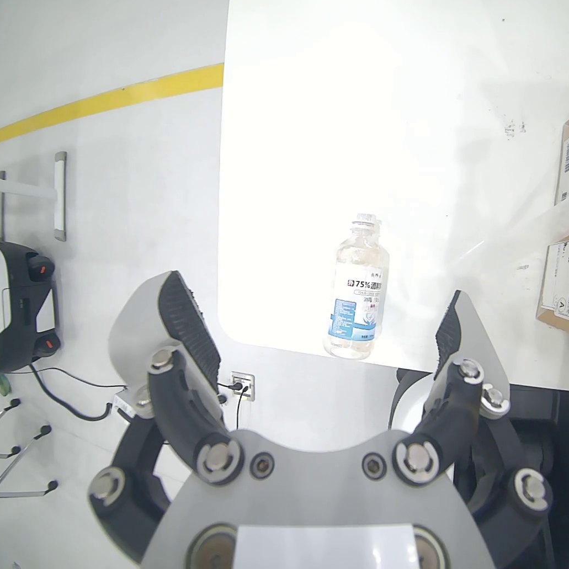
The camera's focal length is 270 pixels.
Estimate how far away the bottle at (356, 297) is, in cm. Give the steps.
Actual size ≈ 17.8 cm
Edges: (348, 358), (369, 214)
Apparent size = √((369 - 348)² + (358 - 214)²) = 146 px
Depth = focal length × actual size / apparent size = 270 × 17.8 / 146 = 32.9 cm
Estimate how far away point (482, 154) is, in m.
0.32
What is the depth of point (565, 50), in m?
0.28
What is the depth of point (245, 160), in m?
0.40
